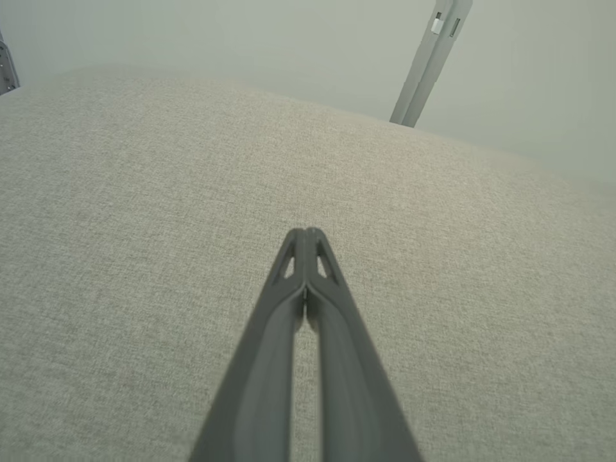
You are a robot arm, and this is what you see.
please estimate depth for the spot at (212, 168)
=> 25 cm
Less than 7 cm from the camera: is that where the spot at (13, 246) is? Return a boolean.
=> false
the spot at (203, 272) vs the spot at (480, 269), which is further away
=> the spot at (480, 269)
